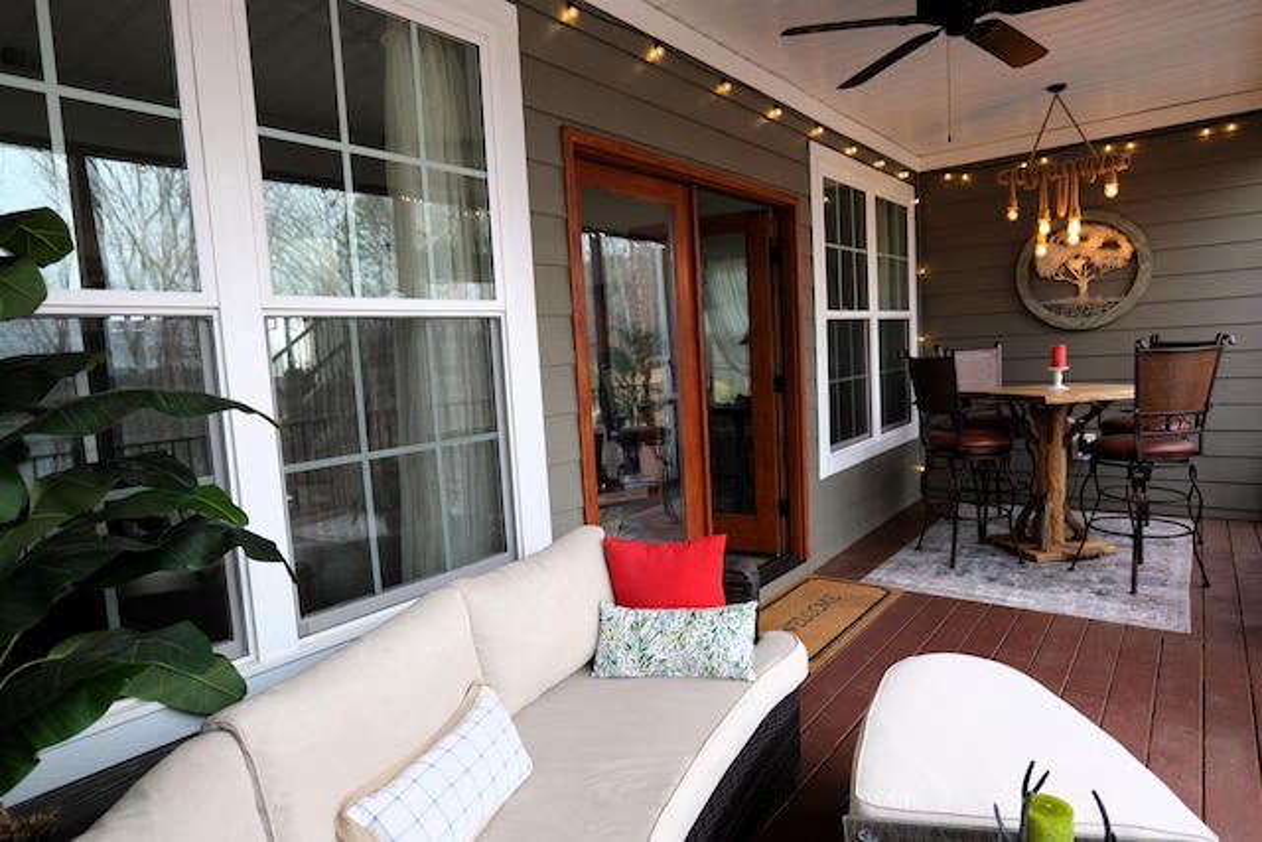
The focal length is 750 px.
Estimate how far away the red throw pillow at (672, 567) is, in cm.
239.6
